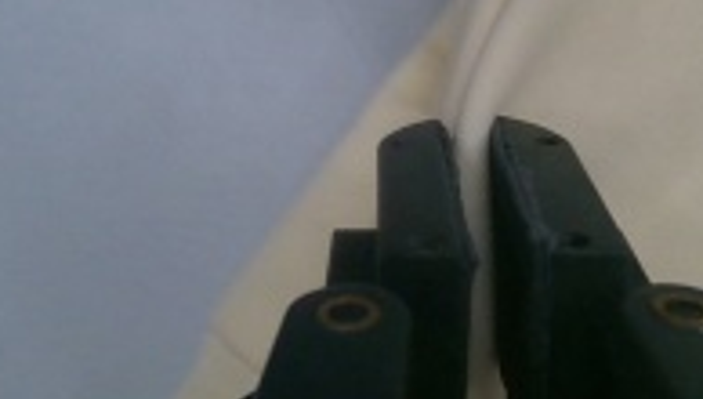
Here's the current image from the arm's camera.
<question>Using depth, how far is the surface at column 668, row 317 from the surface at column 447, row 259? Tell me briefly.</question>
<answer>It's about 21 millimetres.</answer>
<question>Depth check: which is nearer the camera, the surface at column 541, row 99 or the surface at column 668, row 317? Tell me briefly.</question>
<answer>The surface at column 668, row 317 is closer to the camera.</answer>
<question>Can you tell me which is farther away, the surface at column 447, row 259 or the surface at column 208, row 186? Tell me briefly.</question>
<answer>I'd go with the surface at column 208, row 186.</answer>
